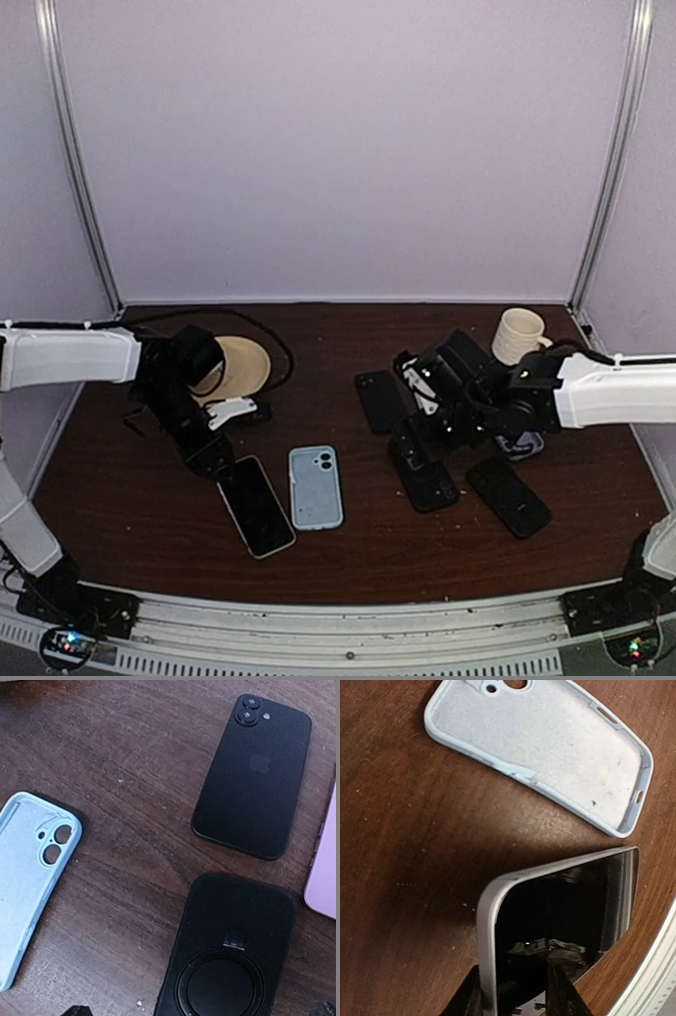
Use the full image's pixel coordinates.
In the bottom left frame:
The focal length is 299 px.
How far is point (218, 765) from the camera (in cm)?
22.2
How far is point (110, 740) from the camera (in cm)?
23.2
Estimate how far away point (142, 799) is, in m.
0.220
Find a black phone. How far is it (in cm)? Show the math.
Position in the image: (253, 775)
Edges: (212, 760), (299, 791)
Apparent size = √((299 - 212)² + (791 - 760)²) = 92 px
Physical size ≈ 7.2 cm
Depth = focal length · physical size / apparent size = 299 · 7.2 / 92 = 23.4 cm
